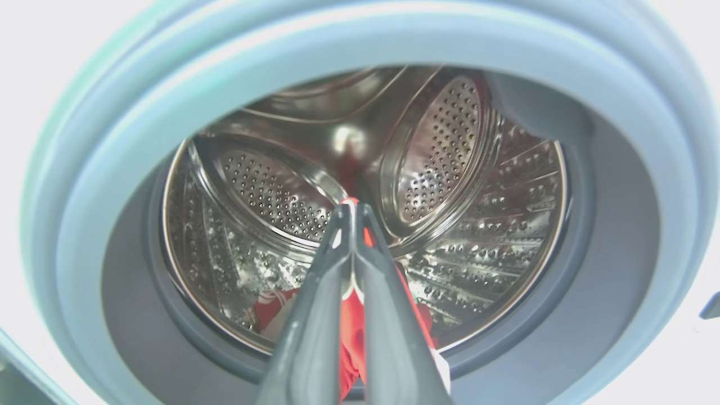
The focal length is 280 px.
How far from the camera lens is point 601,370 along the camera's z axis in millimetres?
186
